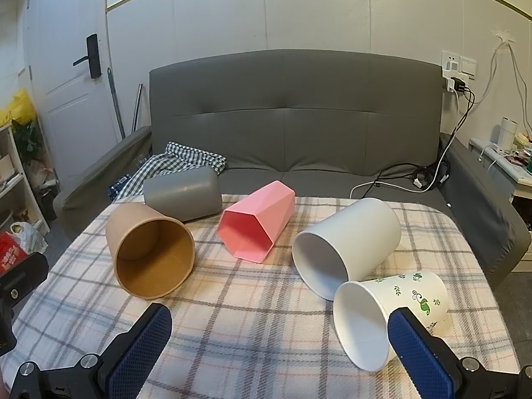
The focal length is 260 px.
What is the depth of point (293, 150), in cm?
90.6
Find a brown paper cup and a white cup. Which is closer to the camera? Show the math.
Brown paper cup: pixel (150, 246), depth ≈ 29.8 cm
White cup: pixel (343, 247), depth ≈ 20.6 cm
Compare the depths: 20.6 < 29.8
Answer: white cup
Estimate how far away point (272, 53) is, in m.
0.755
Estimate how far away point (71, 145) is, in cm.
120.2
